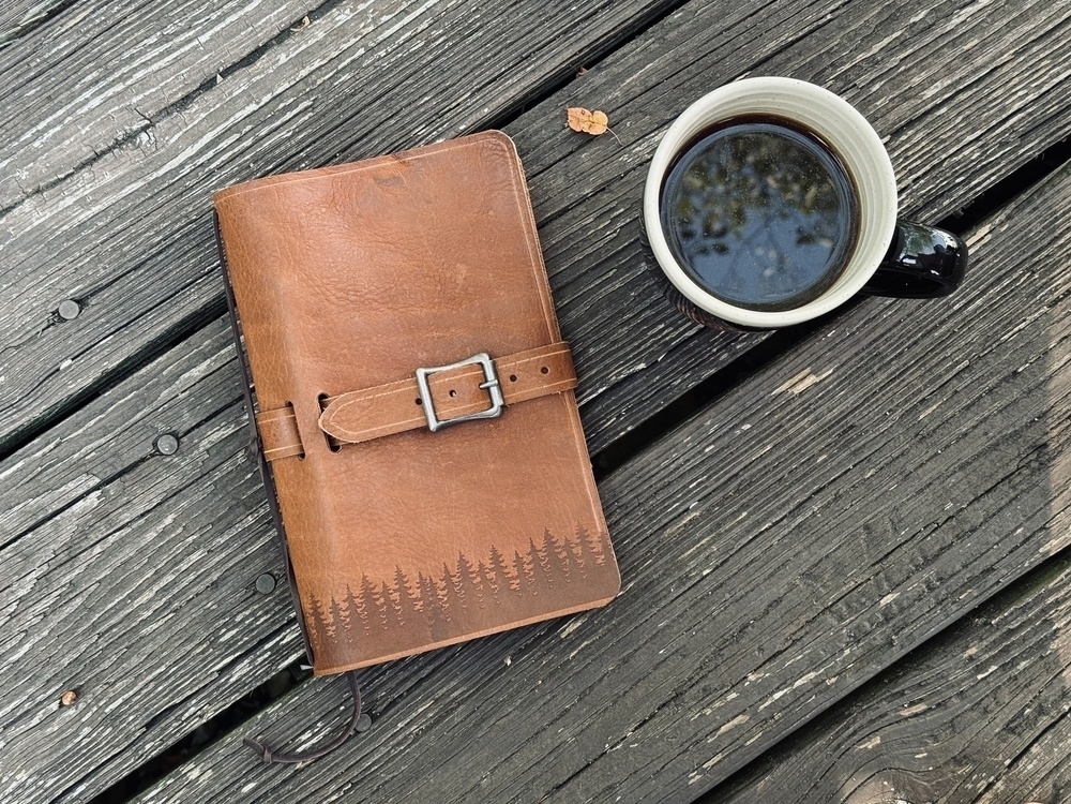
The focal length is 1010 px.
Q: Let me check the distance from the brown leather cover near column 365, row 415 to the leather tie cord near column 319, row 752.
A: 6.6 in
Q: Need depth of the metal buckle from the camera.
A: 16.6 in
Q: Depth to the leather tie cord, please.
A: 18.4 in
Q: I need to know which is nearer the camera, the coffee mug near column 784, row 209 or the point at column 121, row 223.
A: the coffee mug near column 784, row 209
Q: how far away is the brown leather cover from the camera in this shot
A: 16.4 in
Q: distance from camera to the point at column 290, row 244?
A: 16.5 in
